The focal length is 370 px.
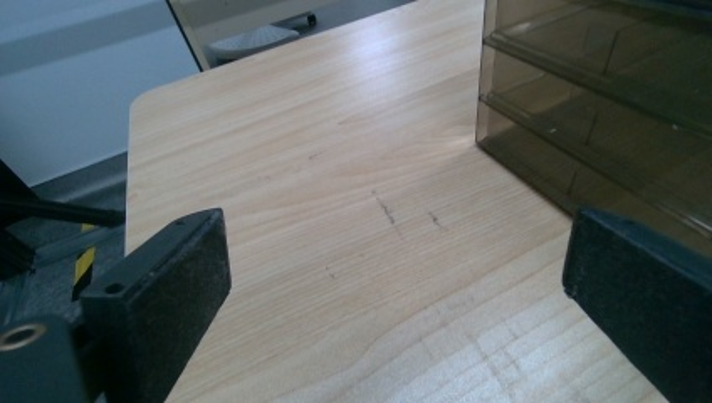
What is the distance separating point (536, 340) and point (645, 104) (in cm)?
9.7

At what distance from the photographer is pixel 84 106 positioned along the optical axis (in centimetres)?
113.2

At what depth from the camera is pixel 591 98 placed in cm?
14.6

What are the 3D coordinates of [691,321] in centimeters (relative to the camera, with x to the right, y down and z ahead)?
(5.8, 2.1, 6.3)

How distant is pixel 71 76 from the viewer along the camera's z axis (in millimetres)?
1074

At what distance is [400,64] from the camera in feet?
1.07

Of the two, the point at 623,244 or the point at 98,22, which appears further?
the point at 98,22

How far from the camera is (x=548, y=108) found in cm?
16.8

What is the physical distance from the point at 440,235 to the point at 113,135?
53.65 inches

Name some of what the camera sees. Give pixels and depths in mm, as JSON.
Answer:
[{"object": "drawer box", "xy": [603, 101], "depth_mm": 142}]

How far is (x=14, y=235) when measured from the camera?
1027 millimetres

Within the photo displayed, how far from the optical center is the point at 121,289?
0.06 meters

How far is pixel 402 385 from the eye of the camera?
14.3cm

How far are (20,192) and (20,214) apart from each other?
0.266 ft

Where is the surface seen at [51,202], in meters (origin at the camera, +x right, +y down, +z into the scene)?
(-0.830, 0.002, 0.983)

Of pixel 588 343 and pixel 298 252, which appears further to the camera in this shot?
pixel 298 252

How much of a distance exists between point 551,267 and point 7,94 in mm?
1420

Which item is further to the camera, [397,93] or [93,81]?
[93,81]
